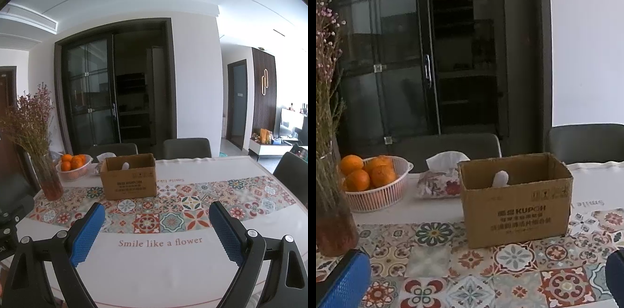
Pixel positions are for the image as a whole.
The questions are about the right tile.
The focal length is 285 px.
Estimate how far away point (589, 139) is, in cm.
105.0
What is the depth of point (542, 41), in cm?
157.3
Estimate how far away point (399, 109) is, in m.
1.826
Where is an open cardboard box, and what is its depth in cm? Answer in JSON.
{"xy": [517, 201], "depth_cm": 58.4}
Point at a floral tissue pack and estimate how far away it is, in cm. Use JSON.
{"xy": [440, 181], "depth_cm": 81.9}
